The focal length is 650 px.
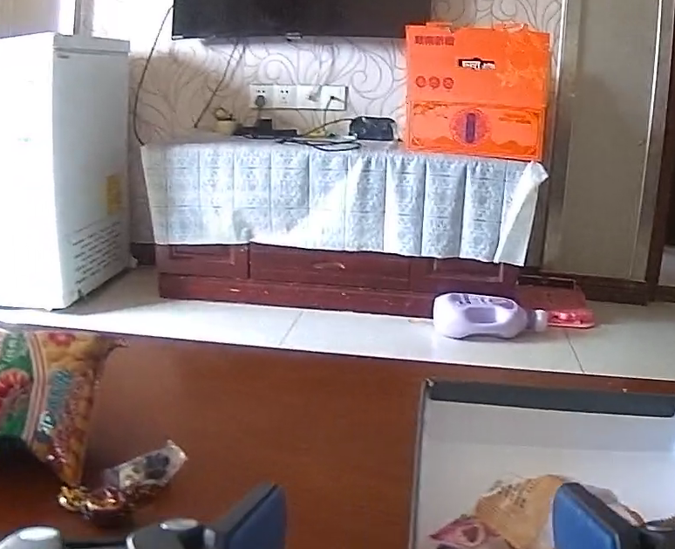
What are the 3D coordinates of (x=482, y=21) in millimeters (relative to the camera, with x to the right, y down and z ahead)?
(492, -913, 2153)

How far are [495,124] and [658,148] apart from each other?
0.751 m

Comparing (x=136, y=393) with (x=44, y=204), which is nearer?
(x=136, y=393)

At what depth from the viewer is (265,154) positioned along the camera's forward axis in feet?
6.451

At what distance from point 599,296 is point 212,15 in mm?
1774

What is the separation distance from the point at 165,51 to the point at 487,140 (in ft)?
4.358

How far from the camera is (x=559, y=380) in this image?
0.497 m

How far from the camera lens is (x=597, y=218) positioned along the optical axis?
222.2 cm

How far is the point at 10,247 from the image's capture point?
1.971 m

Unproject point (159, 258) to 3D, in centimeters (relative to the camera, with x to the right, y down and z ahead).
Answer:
(-60.5, -6.0, 214.4)

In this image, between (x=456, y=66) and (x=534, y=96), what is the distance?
23.8 cm

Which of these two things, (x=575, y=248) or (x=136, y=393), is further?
(x=575, y=248)

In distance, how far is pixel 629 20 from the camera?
2.015 metres

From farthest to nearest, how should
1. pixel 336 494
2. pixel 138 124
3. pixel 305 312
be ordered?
1. pixel 138 124
2. pixel 305 312
3. pixel 336 494

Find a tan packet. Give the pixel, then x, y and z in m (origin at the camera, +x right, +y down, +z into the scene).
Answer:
(517, 509), at (0.079, 0.104, 0.268)

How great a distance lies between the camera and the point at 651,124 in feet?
6.863

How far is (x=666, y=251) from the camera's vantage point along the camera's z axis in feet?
10.173

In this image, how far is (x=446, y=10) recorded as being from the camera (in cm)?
216.8

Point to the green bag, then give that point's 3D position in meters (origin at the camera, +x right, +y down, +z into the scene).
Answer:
(7, 402), at (-0.200, 0.071, 0.347)
